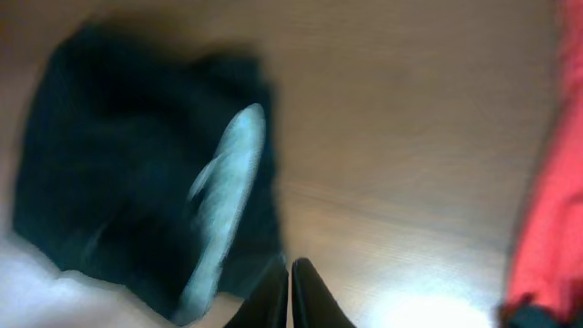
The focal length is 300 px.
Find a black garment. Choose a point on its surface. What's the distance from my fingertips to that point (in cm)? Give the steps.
Where the fingertips would meet: at (288, 271), depth ≈ 9.5 cm
Black garment: at (132, 112), depth ≈ 34.9 cm
Forward = object depth - fingertip depth = 34.9 - 9.5 = 25.4 cm
Right of the fingertips ≈ -18.5 cm
Down from the fingertips ≈ -9.5 cm
Straight-line distance = √(forward² + right² + down²) = √(25.4² + (-18.5)² + (-9.5)²) = 32.8 cm
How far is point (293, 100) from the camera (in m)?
0.317
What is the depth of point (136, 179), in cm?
34.7
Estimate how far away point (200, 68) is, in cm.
33.0
